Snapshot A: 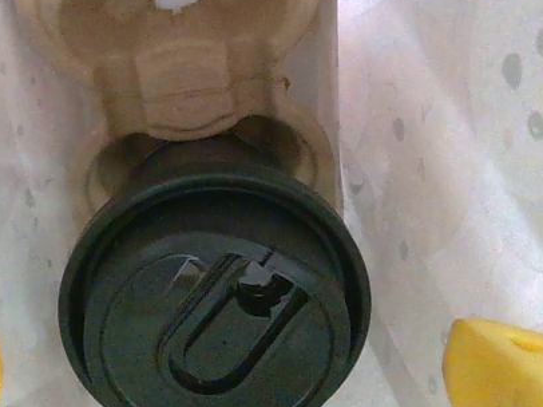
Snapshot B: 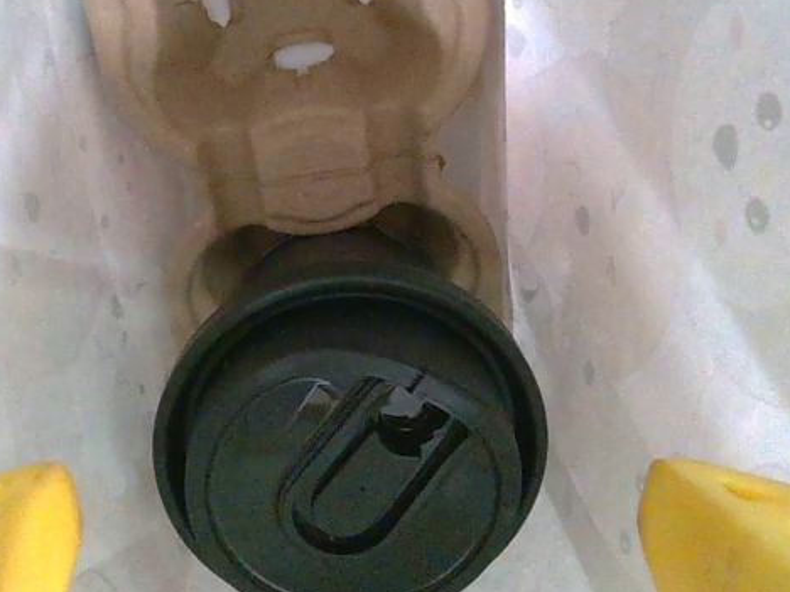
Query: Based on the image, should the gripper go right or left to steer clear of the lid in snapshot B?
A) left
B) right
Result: B
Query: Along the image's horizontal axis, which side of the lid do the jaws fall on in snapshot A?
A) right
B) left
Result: A
